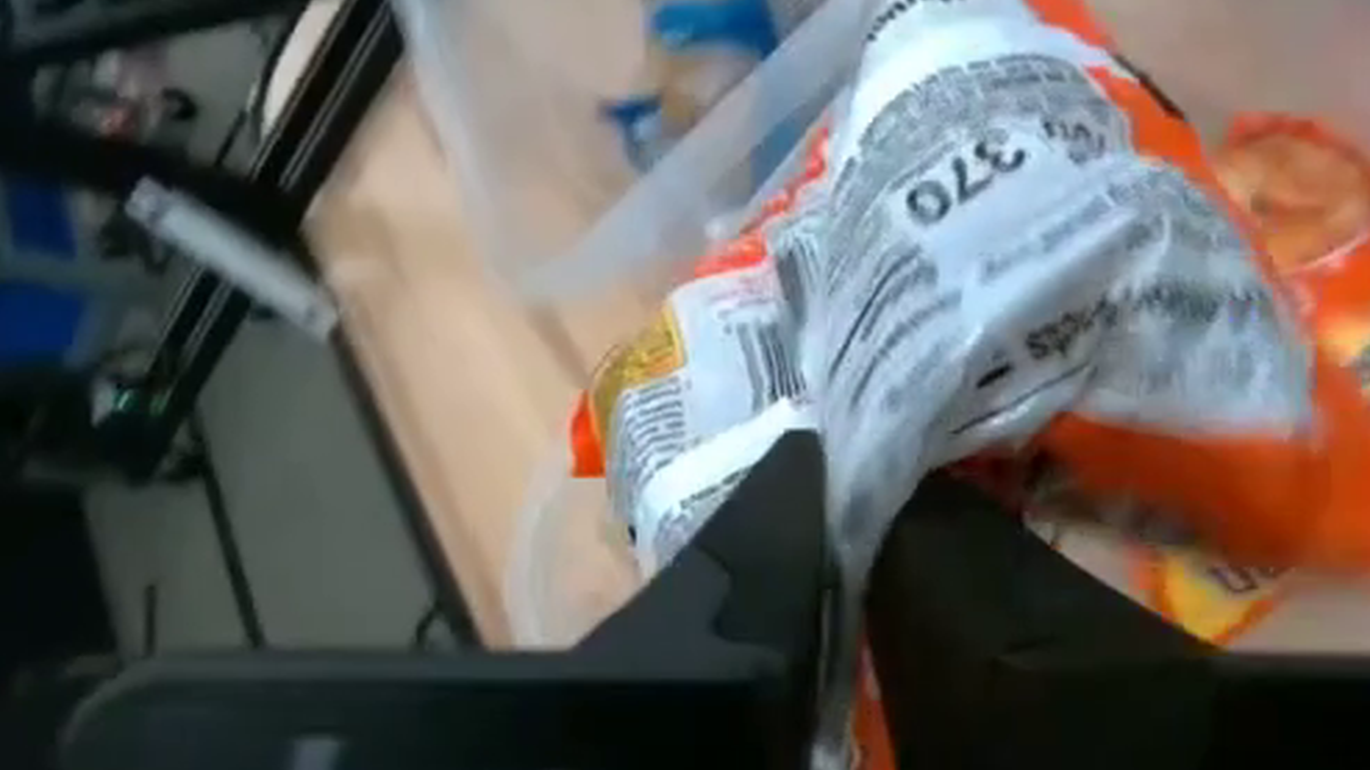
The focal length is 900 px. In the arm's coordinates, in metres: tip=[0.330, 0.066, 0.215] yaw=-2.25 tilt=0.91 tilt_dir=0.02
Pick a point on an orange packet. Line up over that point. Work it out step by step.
Orange packet: pixel (1365, 296)
Spot straight below the gripper: (1255, 539)
Offset right in the image ≈ 0.042 m
Offset up in the image ≈ 0.062 m
Image right, in the arm's axes = (cos(yaw), sin(yaw)) = (cos(-2.25), sin(-2.25)) = (-0.628, -0.778)
Image up, in the arm's axes = (-sin(yaw), cos(yaw)) = (0.778, -0.628)
Move = offset right × image right + offset up × image up = 0.042 × (-0.628, -0.778) + 0.062 × (0.778, -0.628) = (0.022, -0.072) m
New position = tip + move = (0.330, 0.066) + (0.022, -0.072) = (0.352, -0.006) m
Distance to move = √(0.022² + (-0.072)²) = 0.075 m
Lined up before the move (within 0.02 m)? 0.075 ≥ 0.02, so no
